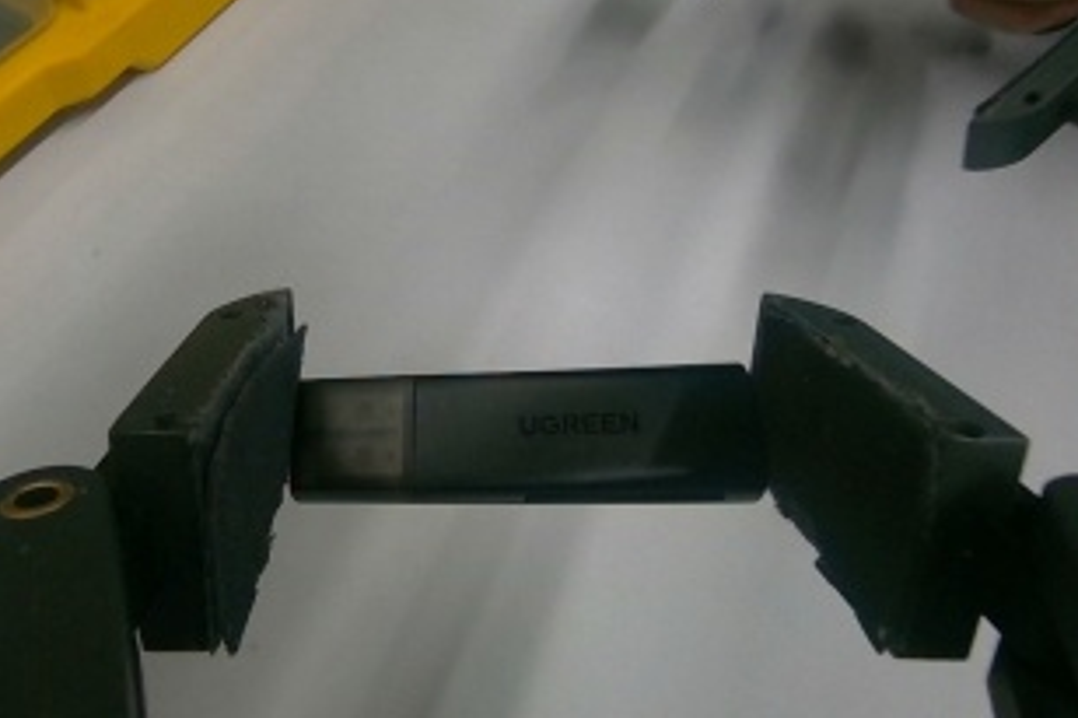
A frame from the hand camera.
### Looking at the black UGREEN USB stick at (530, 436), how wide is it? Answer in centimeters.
1.4 centimeters.

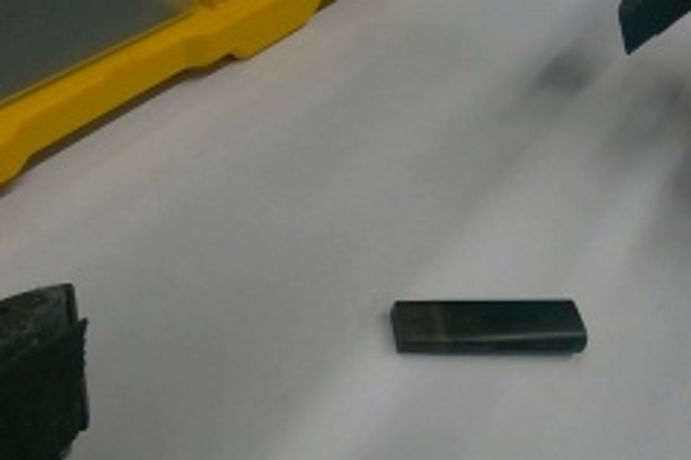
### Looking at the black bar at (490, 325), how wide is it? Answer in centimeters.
1.7 centimeters.

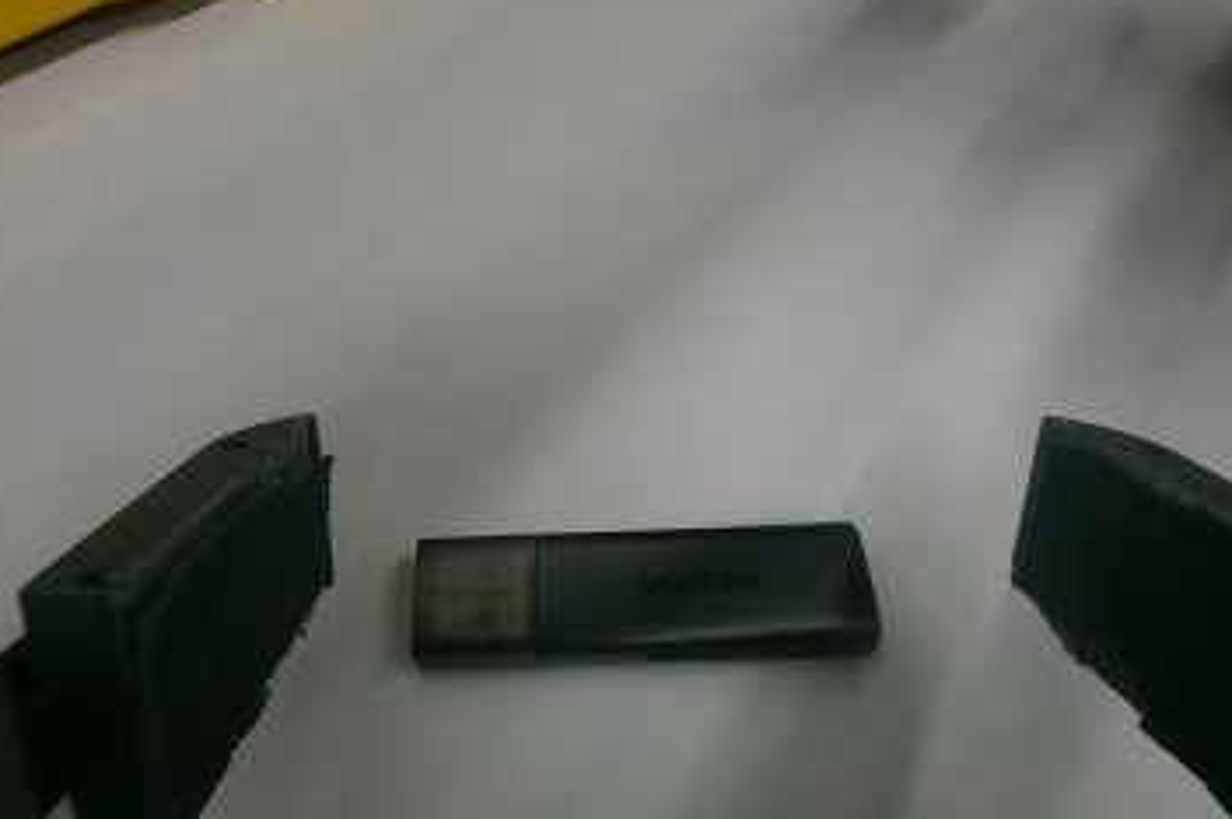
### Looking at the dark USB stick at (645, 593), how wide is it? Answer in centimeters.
1.6 centimeters.

